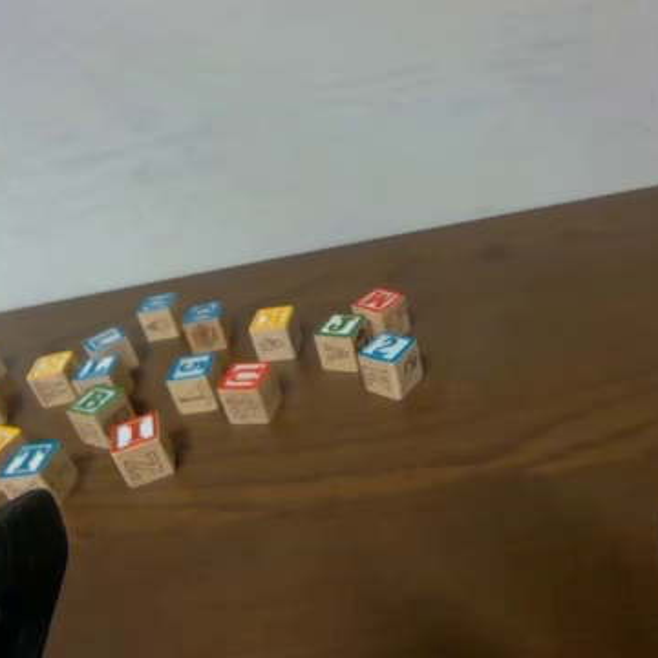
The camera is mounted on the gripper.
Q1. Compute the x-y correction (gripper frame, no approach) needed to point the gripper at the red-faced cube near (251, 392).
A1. Go 6.6 centimeters left and 12.5 centimeters down.

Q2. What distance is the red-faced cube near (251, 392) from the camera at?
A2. That's 37.9 centimeters.

